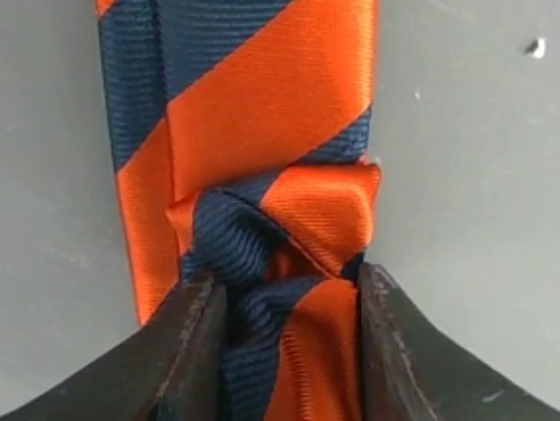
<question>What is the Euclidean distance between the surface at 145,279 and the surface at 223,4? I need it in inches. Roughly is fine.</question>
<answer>2 inches</answer>
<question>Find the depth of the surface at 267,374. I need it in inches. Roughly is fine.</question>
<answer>5 inches</answer>
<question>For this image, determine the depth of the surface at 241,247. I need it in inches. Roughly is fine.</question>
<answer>5 inches</answer>
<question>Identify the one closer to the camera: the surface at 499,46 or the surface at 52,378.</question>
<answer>the surface at 499,46</answer>
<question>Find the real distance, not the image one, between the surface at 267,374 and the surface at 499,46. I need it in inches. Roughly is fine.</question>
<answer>3 inches</answer>
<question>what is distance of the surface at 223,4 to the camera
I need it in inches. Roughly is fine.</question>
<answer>5 inches</answer>
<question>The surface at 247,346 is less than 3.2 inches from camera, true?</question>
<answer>no</answer>
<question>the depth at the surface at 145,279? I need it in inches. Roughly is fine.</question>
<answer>6 inches</answer>
